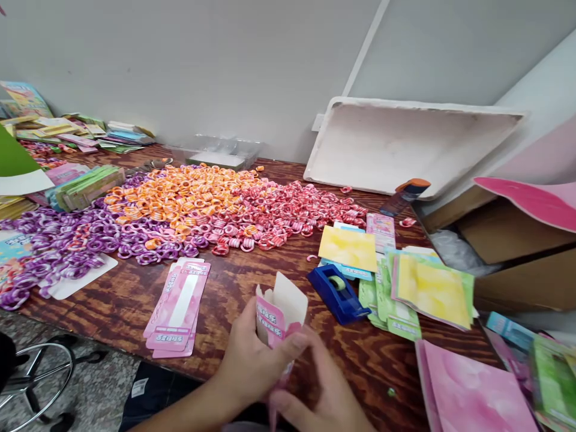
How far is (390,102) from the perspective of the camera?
740mm

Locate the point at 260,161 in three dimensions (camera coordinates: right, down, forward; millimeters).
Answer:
(-174, -438, 1145)

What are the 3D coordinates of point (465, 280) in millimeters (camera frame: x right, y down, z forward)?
(459, 228, 614)

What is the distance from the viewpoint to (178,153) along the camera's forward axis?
926 mm

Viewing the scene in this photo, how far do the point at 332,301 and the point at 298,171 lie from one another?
0.89m

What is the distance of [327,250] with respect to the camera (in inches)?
22.96

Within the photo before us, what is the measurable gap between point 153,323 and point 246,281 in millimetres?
232

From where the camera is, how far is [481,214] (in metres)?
0.80

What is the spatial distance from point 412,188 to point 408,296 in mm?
500

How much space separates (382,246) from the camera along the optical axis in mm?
676

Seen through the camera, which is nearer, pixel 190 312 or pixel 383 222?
pixel 190 312

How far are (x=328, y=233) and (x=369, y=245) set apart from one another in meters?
0.12

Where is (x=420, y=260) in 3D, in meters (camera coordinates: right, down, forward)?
(0.378, 0.174, 0.656)

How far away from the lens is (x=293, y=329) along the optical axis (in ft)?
0.66

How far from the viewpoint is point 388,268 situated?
1.926 feet

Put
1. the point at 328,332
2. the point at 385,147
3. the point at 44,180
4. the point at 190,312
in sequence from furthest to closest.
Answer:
the point at 385,147, the point at 44,180, the point at 328,332, the point at 190,312

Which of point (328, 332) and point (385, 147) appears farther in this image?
point (385, 147)

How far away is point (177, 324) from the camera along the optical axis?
35.9 cm

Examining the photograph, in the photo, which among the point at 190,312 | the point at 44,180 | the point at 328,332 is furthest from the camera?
the point at 44,180

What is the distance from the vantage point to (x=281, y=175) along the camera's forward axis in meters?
1.03

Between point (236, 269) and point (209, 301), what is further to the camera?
point (236, 269)

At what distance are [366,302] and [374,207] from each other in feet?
1.86

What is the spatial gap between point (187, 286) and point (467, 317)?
0.64m
